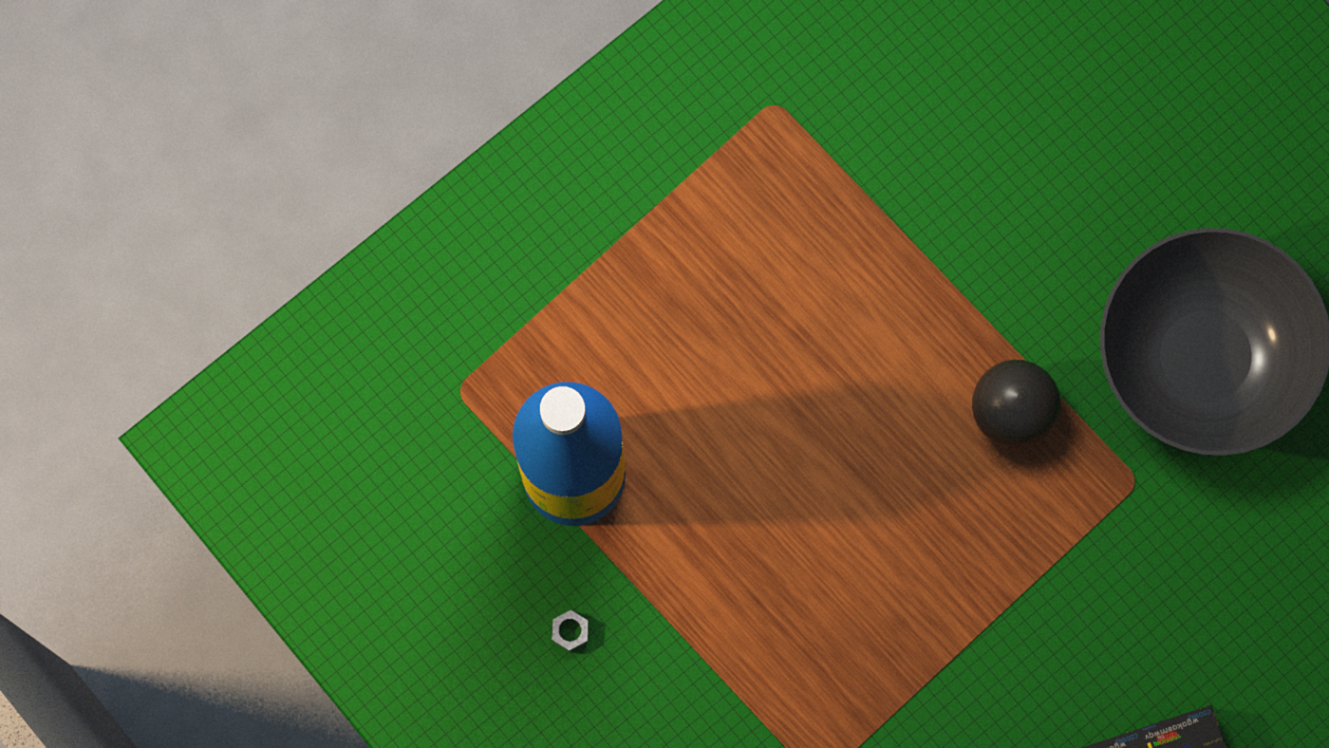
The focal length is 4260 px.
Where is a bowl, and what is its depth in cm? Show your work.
Location: (1215, 341)
Endpoints: (1214, 228), (1214, 454)
Size in pixels = 454 - 228 = 226 px
True size ≈ 16.5 cm
Depth = focal length × true size / size in pixels = 4260 × 16.5 / 226 = 311.0 cm
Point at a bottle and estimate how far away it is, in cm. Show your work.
Location: (570, 453)
Endpoints: (518, 465), (621, 442)
Size in pixels = √((621 - 518)² + (465 - 442)²) = 106 px
True size ≈ 7.3 cm
Depth = focal length × true size / size in pixels = 4260 × 7.3 / 106 = 293.4 cm
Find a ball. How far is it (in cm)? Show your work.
Location: (1016, 403)
Endpoints: (972, 403), (1059, 403)
Size in pixels = 1059 - 972 = 87 px
True size ≈ 6.3 cm
Depth = focal length × true size / size in pixels = 4260 × 6.3 / 87 = 308.5 cm
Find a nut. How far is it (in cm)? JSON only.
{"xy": [560, 622], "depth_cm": 311.5}
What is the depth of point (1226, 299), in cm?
316.0
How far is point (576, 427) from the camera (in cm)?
285.4
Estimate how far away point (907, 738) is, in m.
3.11
